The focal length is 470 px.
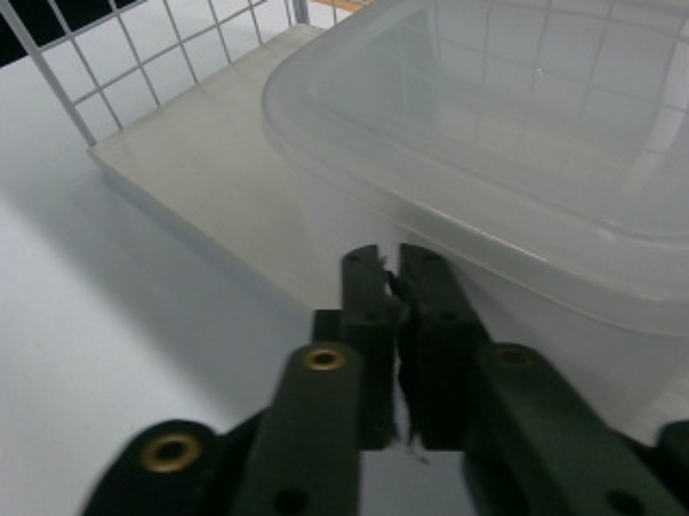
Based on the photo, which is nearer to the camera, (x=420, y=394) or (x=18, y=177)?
(x=420, y=394)

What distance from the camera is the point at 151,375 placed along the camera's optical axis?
0.165m

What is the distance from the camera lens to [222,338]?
0.560ft

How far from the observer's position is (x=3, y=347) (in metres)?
0.179

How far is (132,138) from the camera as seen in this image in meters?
0.229

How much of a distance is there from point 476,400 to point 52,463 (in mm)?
146

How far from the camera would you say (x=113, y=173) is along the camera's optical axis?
0.220 m

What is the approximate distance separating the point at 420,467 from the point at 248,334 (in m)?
0.075

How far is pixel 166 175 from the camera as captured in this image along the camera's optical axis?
209 millimetres

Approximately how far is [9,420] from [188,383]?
6.2 centimetres

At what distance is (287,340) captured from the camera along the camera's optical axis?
167 mm

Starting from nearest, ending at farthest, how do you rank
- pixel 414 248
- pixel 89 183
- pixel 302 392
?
pixel 302 392 < pixel 414 248 < pixel 89 183

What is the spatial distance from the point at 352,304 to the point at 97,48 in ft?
1.086

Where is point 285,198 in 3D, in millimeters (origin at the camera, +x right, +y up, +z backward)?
(-24, 24, -192)

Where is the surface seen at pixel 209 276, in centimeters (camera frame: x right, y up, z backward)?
(-5.4, -0.7, -18.9)

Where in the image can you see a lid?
[560,162]

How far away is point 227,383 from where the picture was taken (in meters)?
0.159

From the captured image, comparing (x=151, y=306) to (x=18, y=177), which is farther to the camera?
(x=18, y=177)
